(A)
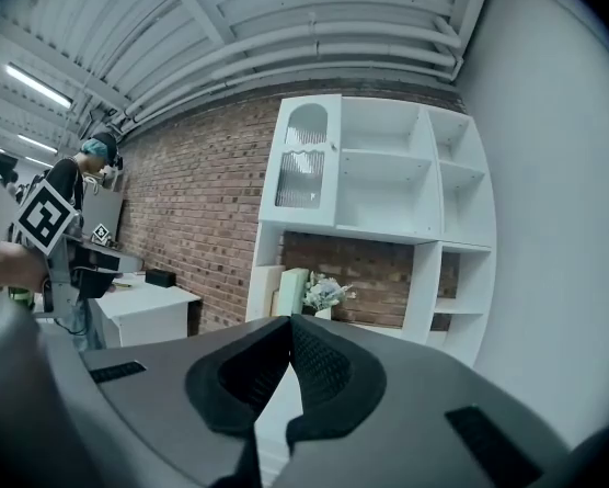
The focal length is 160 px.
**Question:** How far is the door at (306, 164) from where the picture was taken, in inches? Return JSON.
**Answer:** {"estimate_in": 24.6}

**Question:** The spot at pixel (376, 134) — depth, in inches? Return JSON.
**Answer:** {"estimate_in": 32.1}

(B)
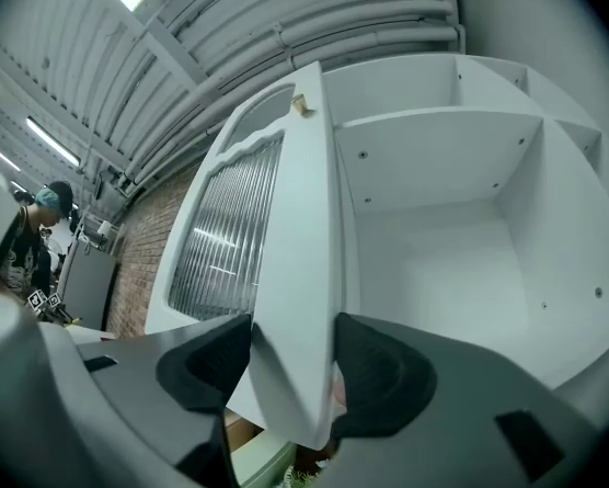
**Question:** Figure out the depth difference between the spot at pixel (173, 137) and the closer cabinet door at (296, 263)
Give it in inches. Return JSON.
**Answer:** {"estimate_in": 36.7}

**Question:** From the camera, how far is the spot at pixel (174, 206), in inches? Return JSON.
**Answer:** {"estimate_in": 40.8}

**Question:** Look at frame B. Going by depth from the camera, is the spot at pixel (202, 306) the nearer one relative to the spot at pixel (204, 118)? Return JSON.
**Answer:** {"estimate": true}

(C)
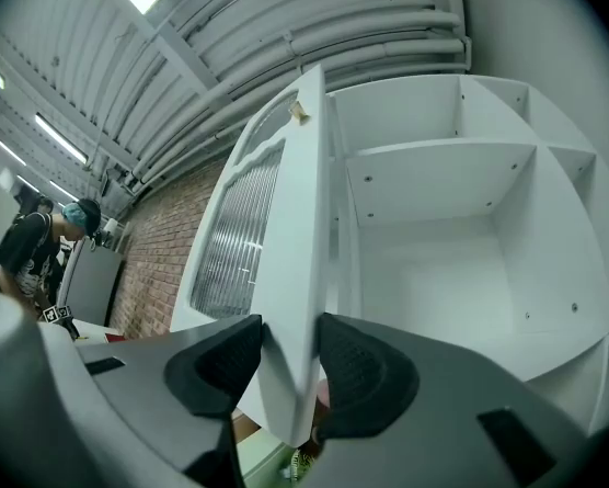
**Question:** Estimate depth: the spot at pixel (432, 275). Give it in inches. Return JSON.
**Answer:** {"estimate_in": 13.4}

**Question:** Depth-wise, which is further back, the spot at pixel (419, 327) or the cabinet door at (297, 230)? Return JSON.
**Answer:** {"estimate": "spot at pixel (419, 327)"}

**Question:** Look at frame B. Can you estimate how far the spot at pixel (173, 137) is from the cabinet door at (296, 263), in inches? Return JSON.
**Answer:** {"estimate_in": 68.8}

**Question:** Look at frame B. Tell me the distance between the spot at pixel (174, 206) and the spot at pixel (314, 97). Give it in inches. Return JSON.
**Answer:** {"estimate_in": 52.8}

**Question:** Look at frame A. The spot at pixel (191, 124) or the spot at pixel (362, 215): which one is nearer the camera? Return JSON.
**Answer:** {"estimate": "spot at pixel (362, 215)"}

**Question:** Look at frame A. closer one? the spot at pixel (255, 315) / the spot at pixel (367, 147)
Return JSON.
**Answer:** {"estimate": "spot at pixel (255, 315)"}

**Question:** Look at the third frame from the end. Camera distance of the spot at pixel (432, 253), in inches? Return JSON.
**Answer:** {"estimate_in": 22.2}

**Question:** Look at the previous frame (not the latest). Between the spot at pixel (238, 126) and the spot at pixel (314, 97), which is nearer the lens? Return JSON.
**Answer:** {"estimate": "spot at pixel (314, 97)"}

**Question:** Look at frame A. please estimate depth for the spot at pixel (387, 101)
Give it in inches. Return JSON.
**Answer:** {"estimate_in": 23.0}

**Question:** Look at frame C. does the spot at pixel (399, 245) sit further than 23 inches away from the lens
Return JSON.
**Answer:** {"estimate": false}

